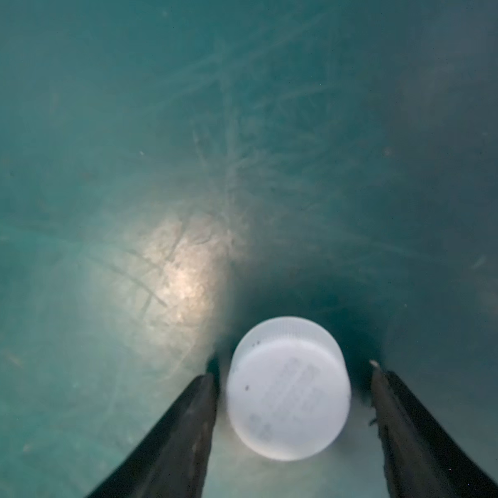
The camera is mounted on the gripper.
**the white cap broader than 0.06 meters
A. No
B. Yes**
A.

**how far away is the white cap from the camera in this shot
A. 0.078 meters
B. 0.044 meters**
A.

